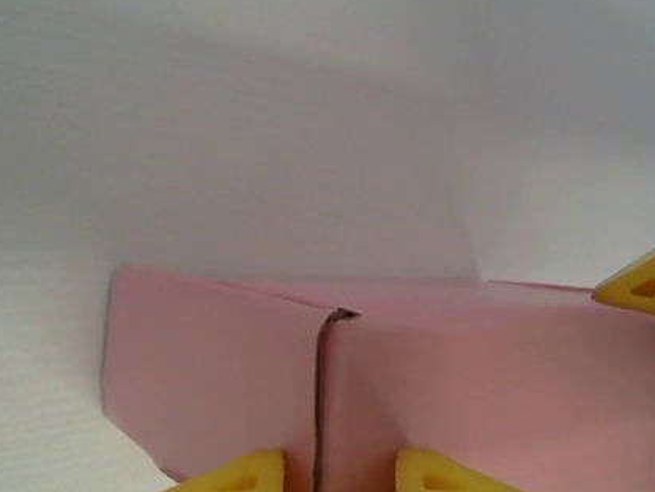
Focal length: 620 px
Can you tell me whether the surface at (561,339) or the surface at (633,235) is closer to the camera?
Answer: The surface at (561,339).
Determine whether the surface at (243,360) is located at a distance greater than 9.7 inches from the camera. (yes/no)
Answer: No.
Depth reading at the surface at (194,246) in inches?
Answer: 7.4 inches.
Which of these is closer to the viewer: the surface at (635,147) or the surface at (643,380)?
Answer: The surface at (643,380).
